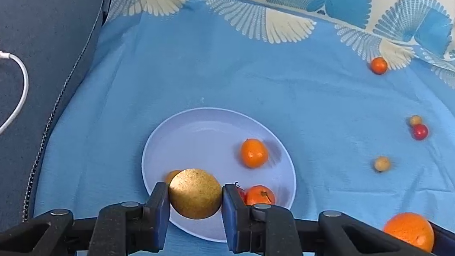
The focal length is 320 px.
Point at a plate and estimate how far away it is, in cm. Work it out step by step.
Pixel: (205, 137)
Edges: (144, 147), (292, 162)
Apparent size = √((292 − 144)² + (162 − 147)²) = 149 px
Actual size ≈ 19.4 cm
Distance = focal length × actual size / apparent size = 320 × 19.4 / 149 = 41.7 cm
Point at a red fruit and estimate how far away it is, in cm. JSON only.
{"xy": [421, 131], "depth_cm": 50.3}
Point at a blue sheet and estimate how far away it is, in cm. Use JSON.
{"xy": [92, 135], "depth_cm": 40.4}
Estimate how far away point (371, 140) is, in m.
0.492
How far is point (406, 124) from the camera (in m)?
0.530
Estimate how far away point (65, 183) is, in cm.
34.0
